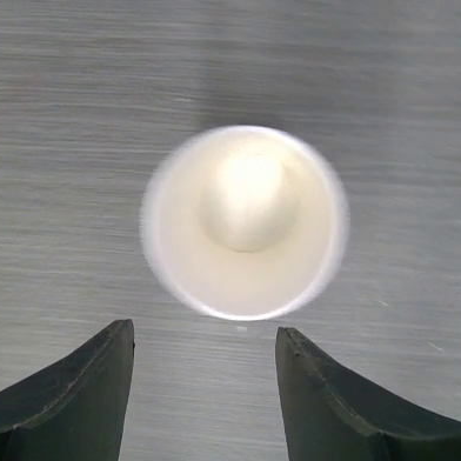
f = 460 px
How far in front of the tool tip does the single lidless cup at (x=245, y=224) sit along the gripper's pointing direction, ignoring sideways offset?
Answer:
5.4 in along the approach axis.
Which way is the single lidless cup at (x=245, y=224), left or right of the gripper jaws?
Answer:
Right, as far as I can tell.
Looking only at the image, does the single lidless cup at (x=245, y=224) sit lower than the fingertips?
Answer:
No.
